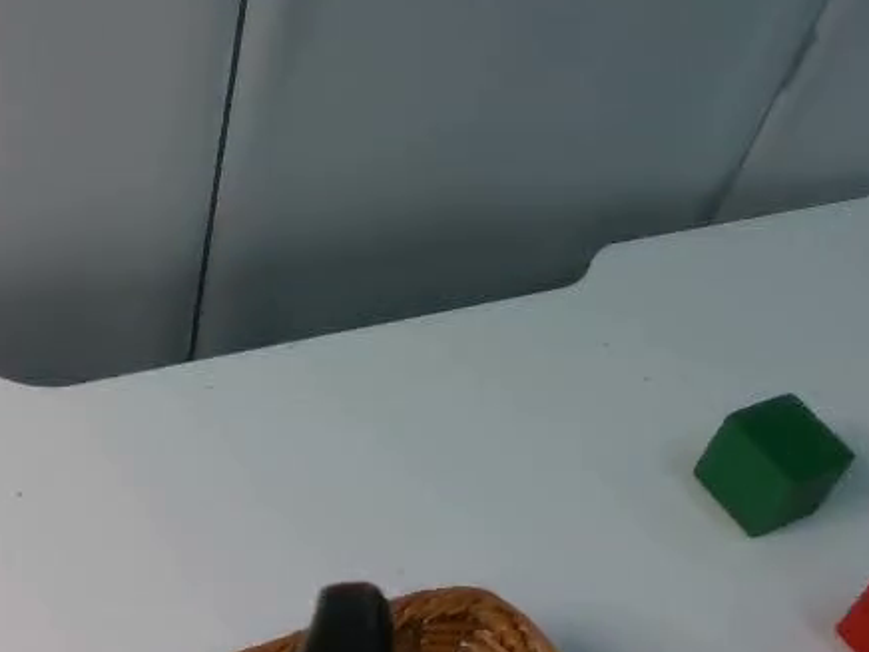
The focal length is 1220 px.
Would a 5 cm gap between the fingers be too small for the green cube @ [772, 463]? Yes.
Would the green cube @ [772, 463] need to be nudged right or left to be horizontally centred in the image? Left.
